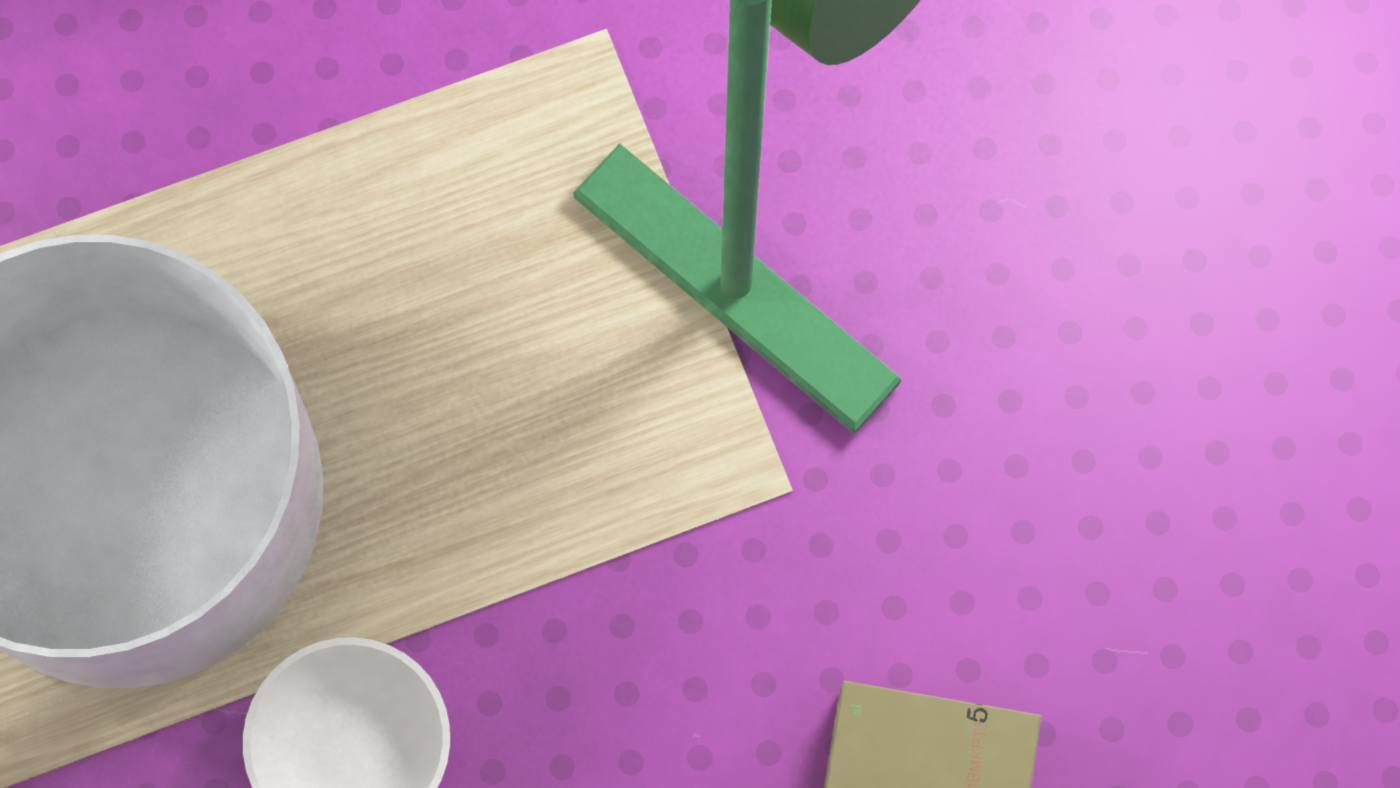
1. At what distance from the camera does the bowl @ 347,721 appear (millimeters)? Return JSON.
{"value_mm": 1181}
2. Looking at this photo, what's the depth of the surface at 862,700 (millimeters)? Return JSON.
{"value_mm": 1161}
3. Find the depth of the surface at 775,322. (in millimeters) Return JSON.
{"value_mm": 1216}
4. If you stretched a string from the bowl @ 347,721 straight to the surface at 974,711, how long would it be (millimeters)? Return JSON.
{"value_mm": 258}
5. In three-dimensional space, how far apart are the surface at 738,308 and the surface at 210,73 (millimeters)? Return JSON.
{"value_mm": 258}
